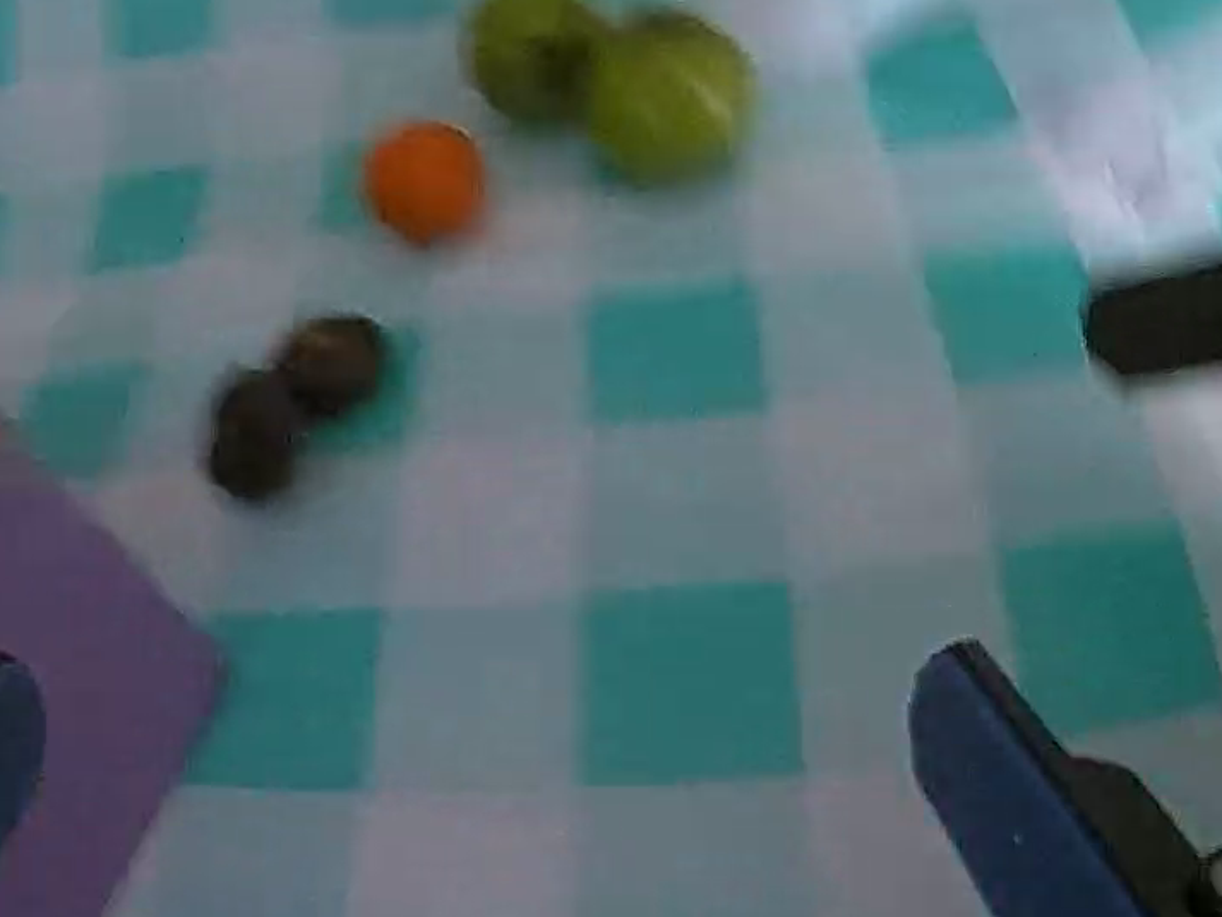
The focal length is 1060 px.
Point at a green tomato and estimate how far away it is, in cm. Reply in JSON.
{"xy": [670, 83], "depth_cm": 35.9}
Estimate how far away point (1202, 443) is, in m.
0.26
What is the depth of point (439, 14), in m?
0.47
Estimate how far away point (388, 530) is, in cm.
32.9
